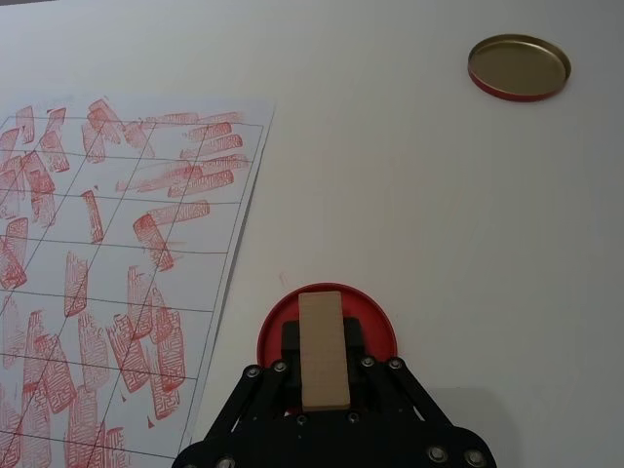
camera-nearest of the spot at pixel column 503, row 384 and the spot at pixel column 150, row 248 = The spot at pixel column 503, row 384
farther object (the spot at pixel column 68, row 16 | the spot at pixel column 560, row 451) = The spot at pixel column 68, row 16
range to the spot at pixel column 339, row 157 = 24.1 cm
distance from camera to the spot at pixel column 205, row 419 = 17.3 cm
